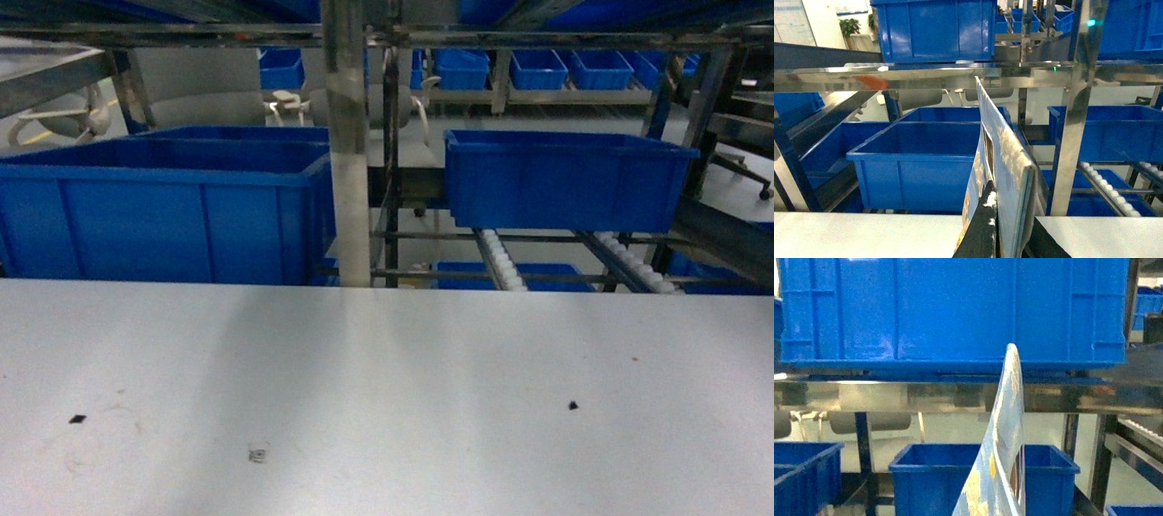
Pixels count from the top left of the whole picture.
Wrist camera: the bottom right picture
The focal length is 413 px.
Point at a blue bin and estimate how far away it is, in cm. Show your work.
Location: (949, 288)
Edges: (783, 293), (1125, 298)
Apparent span = sqrt((1125 - 783)^2 + (298 - 293)^2) = 342 px
True span ≈ 38.7 cm
Depth = focal length * true span / apparent span = 413 * 38.7 / 342 = 46.7 cm
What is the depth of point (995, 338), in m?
0.471
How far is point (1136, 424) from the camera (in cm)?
123.0
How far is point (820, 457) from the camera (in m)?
1.117
